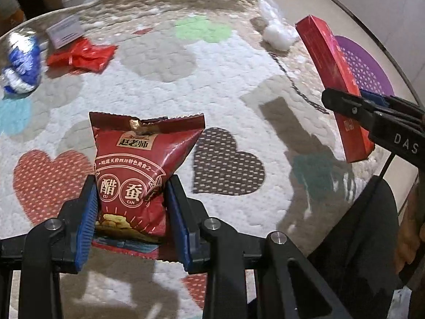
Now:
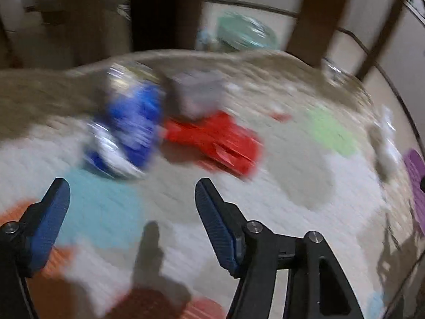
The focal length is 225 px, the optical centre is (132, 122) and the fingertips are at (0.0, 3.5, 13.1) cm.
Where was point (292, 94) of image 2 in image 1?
[156, 14]
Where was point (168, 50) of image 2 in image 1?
[41, 15]
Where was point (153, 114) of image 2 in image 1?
[33, 52]
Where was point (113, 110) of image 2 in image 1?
[11, 58]
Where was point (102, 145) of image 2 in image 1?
[10, 80]
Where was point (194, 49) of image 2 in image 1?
[58, 9]
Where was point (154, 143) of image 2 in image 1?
[40, 70]
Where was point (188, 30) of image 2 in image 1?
out of view
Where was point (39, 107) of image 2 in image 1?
out of view
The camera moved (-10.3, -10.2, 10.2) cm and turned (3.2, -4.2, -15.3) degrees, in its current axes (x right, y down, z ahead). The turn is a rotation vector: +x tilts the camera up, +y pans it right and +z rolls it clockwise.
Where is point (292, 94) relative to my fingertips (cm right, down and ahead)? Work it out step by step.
Same point in image 1: (156, 14)
Lens distortion: too large to triangulate
Depth by eye ≈ 24.1 cm
Right of the camera ≈ 21.2 cm
Down from the camera ≈ -3.8 cm
Offset = (right, down, depth) - fingertips = (21.2, -3.8, 24.1) - (0.0, 3.5, 13.1) = (21.2, -7.3, 11.0) cm
Between the fingers? no
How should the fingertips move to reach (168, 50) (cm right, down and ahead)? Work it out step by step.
Same point in image 1: (41, 15)
Lens distortion: too large to triangulate
Depth by eye ≈ 19.6 cm
Right of the camera ≈ 3.3 cm
Down from the camera ≈ -6.6 cm
Offset = (right, down, depth) - fingertips = (3.3, -6.6, 19.6) - (0.0, 3.5, 13.1) = (3.3, -10.1, 6.5) cm
Between the fingers? no
